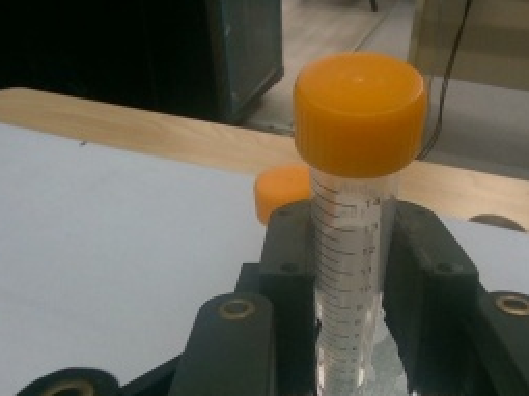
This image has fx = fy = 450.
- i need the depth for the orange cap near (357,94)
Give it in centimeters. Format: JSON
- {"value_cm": 6.5}
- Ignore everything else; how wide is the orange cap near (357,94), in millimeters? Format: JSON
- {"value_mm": 19}
